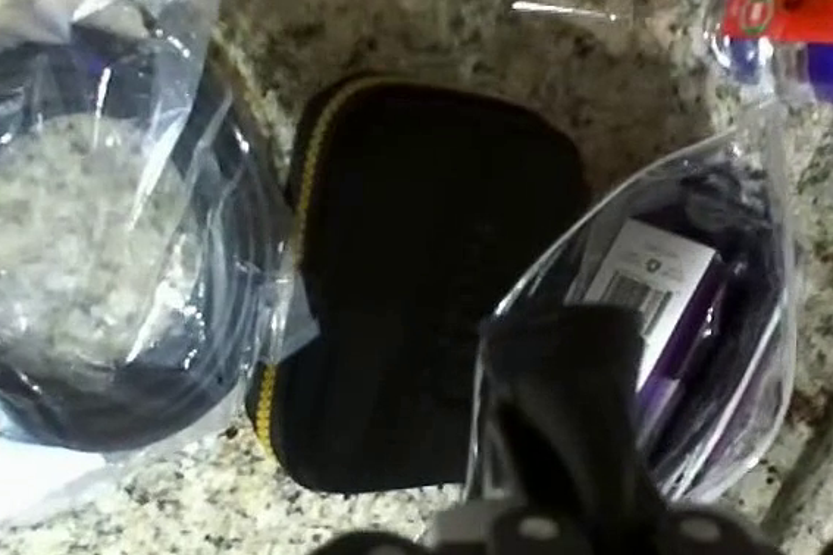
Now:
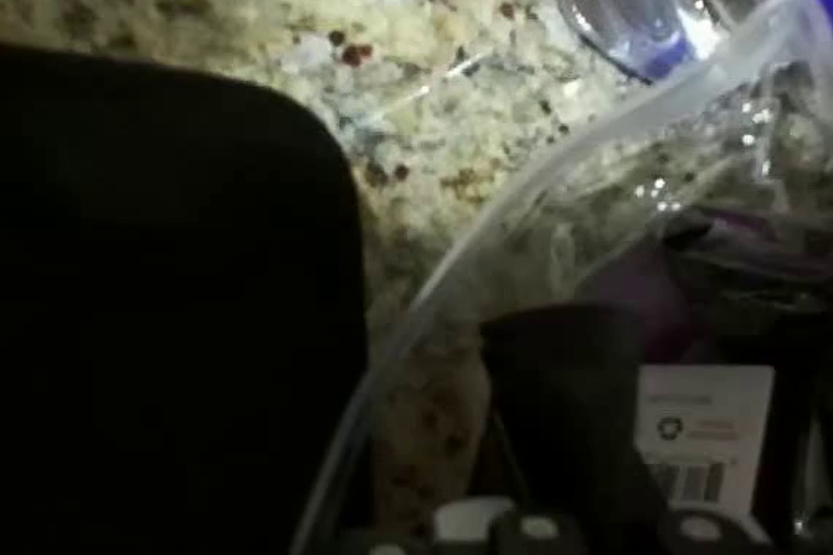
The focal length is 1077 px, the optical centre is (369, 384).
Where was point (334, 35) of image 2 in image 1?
[576, 41]
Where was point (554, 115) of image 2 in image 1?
[678, 94]
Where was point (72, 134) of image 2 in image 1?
[479, 150]
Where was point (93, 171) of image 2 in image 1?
[484, 168]
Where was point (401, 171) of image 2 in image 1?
[587, 121]
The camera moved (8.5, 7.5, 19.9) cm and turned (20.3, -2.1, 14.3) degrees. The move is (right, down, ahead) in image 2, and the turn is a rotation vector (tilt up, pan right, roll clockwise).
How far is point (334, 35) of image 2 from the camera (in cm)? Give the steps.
Match in image 1: (576, 41)
Lens distortion: small
Corrected for the turn = (576, 41) rotated by (-20.3, 2.1, -14.3) degrees = (564, 386)
Parallax in y = 386 - 35 = 351 px
Pixels from centre = 386 - 384 = 2 px
Depth = (focal length * move down - pixels from centre * move ahead) / parallax = (1077 * 7.5 - 2 * 19.9) / 351 = (8077.5 - 39.8) / 351 = 8037.7 / 351 = 22.9 cm
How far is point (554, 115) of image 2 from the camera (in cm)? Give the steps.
Match in image 1: (678, 94)
Lens distortion: small
Corrected for the turn = (678, 94) rotated by (-20.3, 2.1, -14.3) degrees = (675, 408)
Parallax in y = 408 - 115 = 293 px
Pixels from centre = 408 - 384 = 24 px
Depth = (focal length * move down - pixels from centre * move ahead) / parallax = (1077 * 7.5 - 24 * 19.9) / 293 = (8077.5 - 477.6) / 293 = 7599.9 / 293 = 25.9 cm
